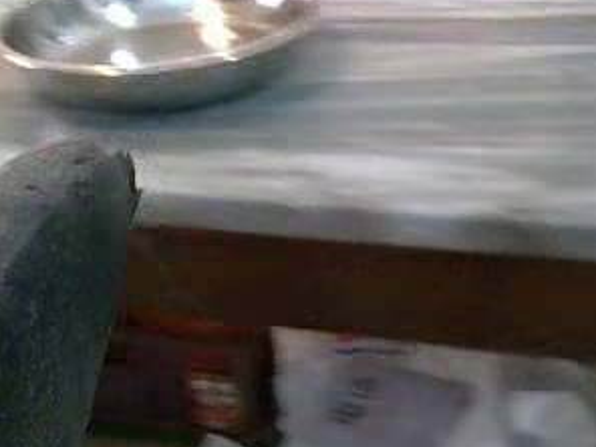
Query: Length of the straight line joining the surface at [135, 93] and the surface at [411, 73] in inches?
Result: 5.2 in.
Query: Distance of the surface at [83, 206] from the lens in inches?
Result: 3.4 in.
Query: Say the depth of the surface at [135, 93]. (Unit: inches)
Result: 14.3 in.
